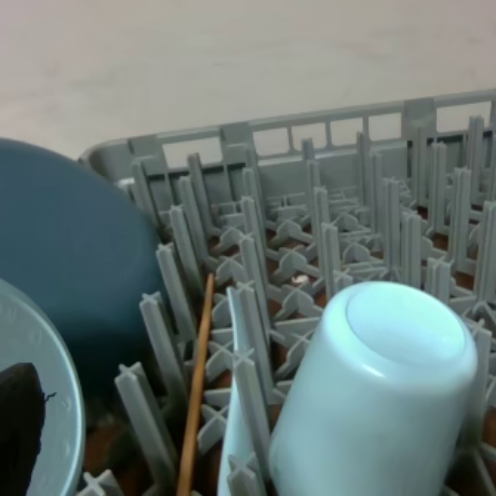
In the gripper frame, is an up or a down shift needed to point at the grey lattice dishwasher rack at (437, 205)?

Down.

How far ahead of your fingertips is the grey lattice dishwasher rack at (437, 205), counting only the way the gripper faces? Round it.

35cm.

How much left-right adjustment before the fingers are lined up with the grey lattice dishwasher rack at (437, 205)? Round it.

14cm right.

